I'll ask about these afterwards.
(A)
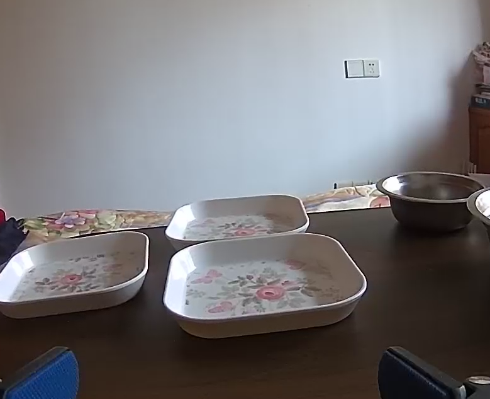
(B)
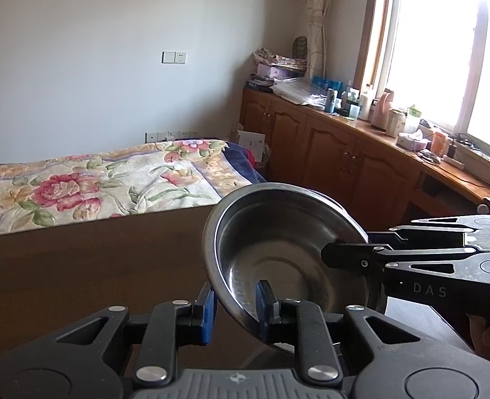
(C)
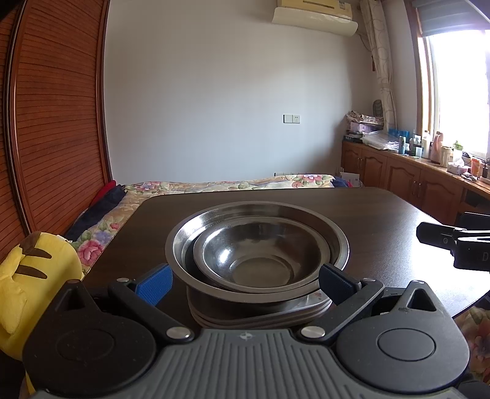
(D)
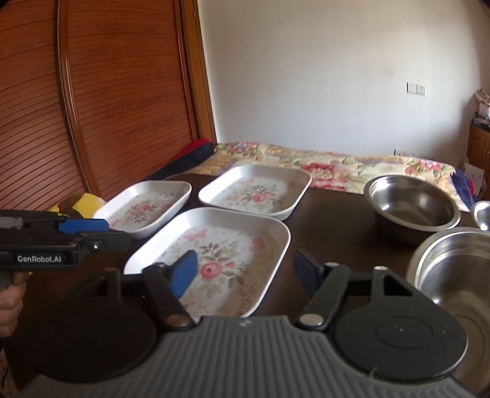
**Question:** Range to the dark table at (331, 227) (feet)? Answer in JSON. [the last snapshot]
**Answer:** {"estimate_ft": 0.9}

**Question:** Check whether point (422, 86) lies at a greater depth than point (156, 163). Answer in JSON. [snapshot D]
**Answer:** {"estimate": true}

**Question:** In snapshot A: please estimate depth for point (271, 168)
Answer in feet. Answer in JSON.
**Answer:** {"estimate_ft": 7.5}

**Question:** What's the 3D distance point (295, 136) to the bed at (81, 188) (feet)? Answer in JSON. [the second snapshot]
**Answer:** {"estimate_ft": 4.3}

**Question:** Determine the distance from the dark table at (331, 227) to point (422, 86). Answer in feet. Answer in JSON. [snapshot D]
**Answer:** {"estimate_ft": 6.3}

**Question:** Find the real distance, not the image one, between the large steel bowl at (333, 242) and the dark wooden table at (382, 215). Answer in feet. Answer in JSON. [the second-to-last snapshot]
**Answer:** {"estimate_ft": 1.1}

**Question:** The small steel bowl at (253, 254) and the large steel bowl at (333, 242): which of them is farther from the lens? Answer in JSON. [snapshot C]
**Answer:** {"estimate": "small steel bowl"}

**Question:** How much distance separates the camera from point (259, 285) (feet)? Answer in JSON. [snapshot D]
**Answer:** {"estimate_ft": 0.7}

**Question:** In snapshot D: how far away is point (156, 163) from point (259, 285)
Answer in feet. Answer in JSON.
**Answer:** {"estimate_ft": 3.3}

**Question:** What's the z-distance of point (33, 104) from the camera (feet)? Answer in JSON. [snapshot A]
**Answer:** {"estimate_ft": 7.1}

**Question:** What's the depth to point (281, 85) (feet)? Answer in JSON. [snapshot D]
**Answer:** {"estimate_ft": 6.1}

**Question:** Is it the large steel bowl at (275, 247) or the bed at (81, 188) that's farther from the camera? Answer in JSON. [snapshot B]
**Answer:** {"estimate": "bed"}

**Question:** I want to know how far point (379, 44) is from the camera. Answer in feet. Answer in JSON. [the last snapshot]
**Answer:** {"estimate_ft": 4.2}

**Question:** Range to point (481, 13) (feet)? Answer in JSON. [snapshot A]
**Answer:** {"estimate_ft": 7.0}

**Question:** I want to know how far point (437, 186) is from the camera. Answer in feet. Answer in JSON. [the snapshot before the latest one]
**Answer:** {"estimate_ft": 3.6}

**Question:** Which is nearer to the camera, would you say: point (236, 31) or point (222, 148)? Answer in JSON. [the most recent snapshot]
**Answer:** {"estimate": "point (222, 148)"}

